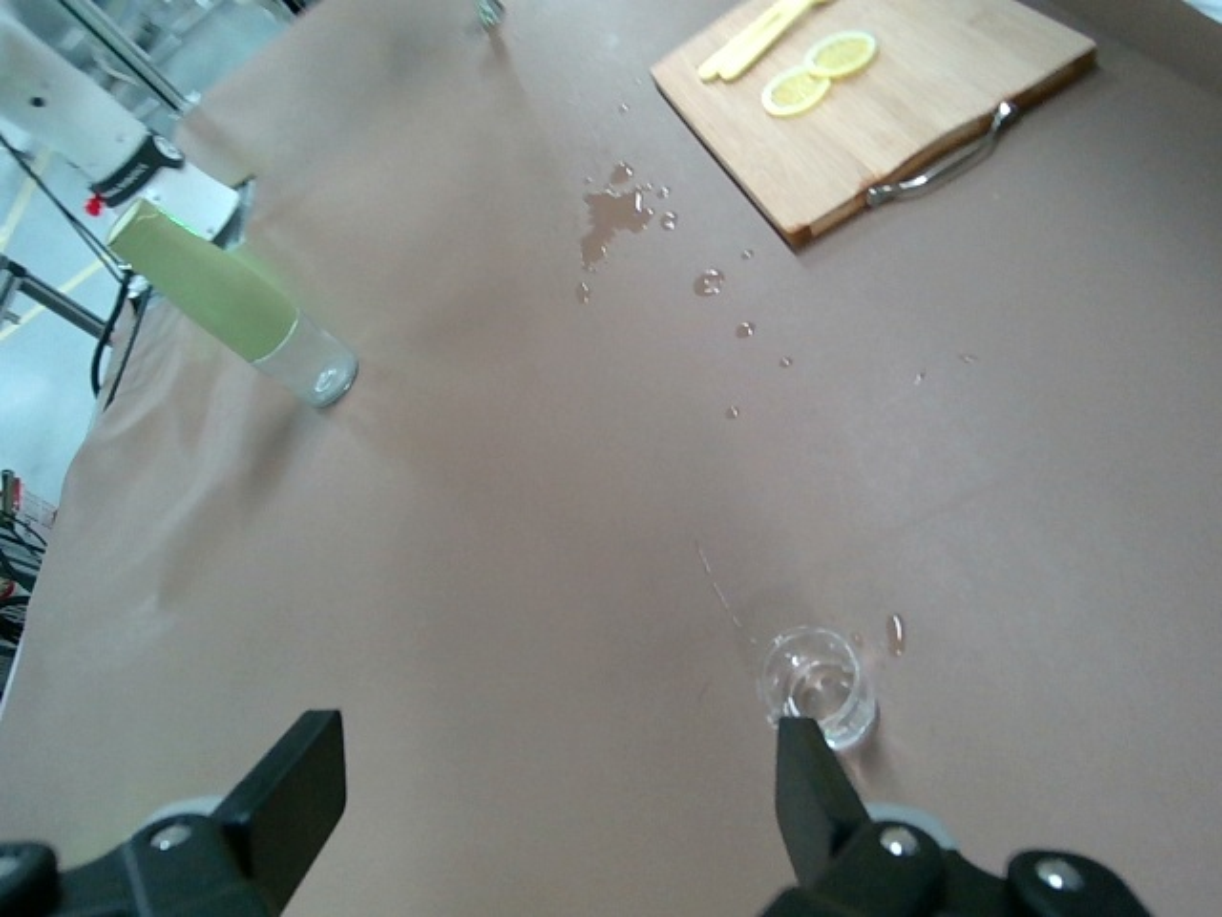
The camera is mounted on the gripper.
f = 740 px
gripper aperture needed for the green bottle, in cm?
6.8 cm
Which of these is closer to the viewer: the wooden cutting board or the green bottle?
the wooden cutting board
